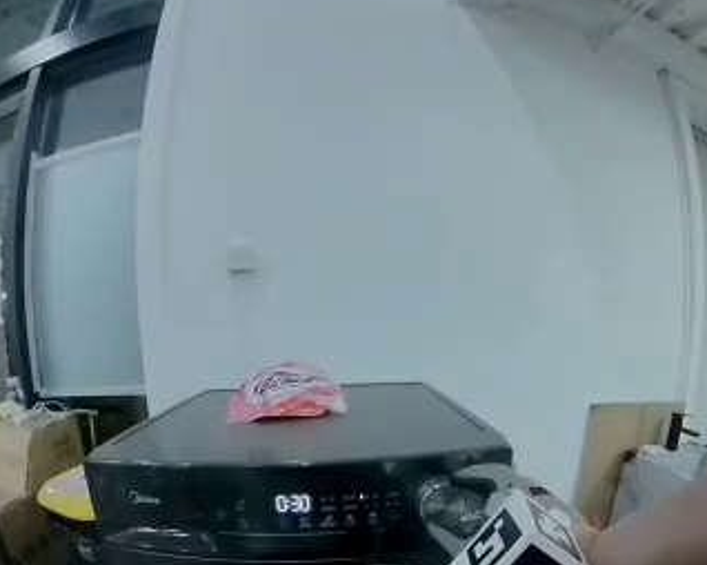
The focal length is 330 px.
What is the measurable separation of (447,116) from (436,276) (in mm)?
592

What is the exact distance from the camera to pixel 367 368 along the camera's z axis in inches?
43.49

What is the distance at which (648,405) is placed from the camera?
1104 millimetres

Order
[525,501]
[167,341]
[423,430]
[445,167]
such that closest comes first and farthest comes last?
[525,501] < [423,430] < [167,341] < [445,167]

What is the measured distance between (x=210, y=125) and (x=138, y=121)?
72.8 centimetres

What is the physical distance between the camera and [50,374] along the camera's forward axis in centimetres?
134.4

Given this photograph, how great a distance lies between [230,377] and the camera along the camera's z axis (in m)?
1.08

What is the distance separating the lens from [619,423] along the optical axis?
109.4 centimetres

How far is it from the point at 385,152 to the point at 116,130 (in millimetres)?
1388

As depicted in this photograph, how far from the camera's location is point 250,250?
1131mm

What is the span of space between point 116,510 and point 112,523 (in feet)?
0.09

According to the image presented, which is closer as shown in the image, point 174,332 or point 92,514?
point 92,514

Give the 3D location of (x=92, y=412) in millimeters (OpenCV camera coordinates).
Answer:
(-1073, 451, 1090)

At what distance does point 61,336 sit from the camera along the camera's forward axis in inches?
53.97

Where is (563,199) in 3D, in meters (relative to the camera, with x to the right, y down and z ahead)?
(0.786, -0.359, 1.217)

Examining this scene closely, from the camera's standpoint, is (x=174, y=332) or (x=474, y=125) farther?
(x=474, y=125)

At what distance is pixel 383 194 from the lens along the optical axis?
1.17m

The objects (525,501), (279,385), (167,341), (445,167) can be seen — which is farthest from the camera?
(445,167)

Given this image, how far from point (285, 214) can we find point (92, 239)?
1041 millimetres

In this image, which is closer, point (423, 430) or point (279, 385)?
point (423, 430)

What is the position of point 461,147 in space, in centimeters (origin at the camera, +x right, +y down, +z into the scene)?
(37.3, -49.2, 120.9)

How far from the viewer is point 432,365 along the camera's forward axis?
1116mm

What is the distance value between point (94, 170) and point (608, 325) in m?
2.39
